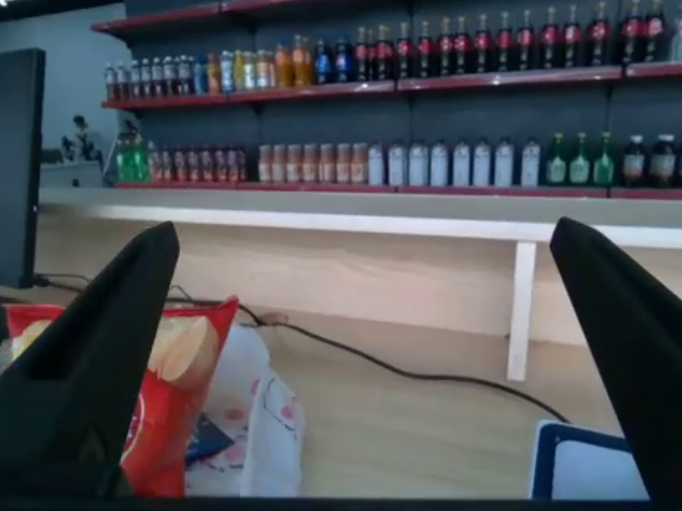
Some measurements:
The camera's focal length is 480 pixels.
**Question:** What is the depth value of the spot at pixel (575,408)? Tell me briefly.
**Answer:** Estimated at 43.4 centimetres.

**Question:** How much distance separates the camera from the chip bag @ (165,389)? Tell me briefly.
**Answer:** 27.7 centimetres or so.

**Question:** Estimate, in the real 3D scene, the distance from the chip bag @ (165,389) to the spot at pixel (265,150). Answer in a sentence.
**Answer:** It's about 188.5 centimetres.

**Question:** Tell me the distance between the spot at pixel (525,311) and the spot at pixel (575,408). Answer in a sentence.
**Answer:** It comes to 9.6 centimetres.

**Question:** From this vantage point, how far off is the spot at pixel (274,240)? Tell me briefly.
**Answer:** Depth: 64.7 centimetres.

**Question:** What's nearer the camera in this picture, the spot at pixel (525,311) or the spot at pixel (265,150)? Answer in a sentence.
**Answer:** Pretty sure it's the spot at pixel (525,311).

